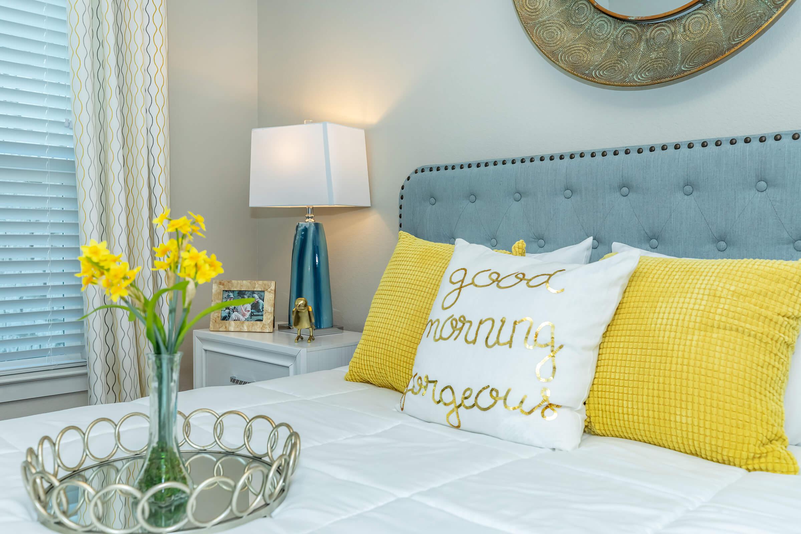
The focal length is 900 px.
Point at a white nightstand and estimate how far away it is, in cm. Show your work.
Position in the image: (265, 356)
Edges: (193, 362), (355, 348)
Apparent size = √((355 − 193)² + (362 − 348)²) = 163 px
Real size ≈ 53.3 cm
Distance from the camera = focal length × real size / apparent size = 900 × 53.3 / 163 = 294.3 cm
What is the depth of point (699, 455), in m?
1.768
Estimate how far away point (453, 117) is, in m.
2.906
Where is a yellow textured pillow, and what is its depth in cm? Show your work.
Position in the image: (403, 311)
Edges: (366, 380), (438, 243)
Apparent size = √((438 − 366)² + (380 − 243)²) = 155 px
Real size ≈ 39.9 cm
Distance from the camera = focal length × real size / apparent size = 900 × 39.9 / 155 = 231.7 cm
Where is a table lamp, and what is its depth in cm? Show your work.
Position in the image: (309, 187)
Edges: (306, 124), (315, 327)
Apparent size = √((315 − 306)² + (327 − 124)²) = 203 px
Real size ≈ 69.0 cm
Distance from the camera = focal length × real size / apparent size = 900 × 69.0 / 203 = 305.9 cm
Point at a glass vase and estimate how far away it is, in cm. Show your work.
Position in the image: (164, 444)
Edges: (163, 354), (164, 525)
Apparent size = √((164 − 163)² + (525 − 354)²) = 171 px
Real size ≈ 27.8 cm
Distance from the camera = focal length × real size / apparent size = 900 × 27.8 / 171 = 146.3 cm
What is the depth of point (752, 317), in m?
1.774
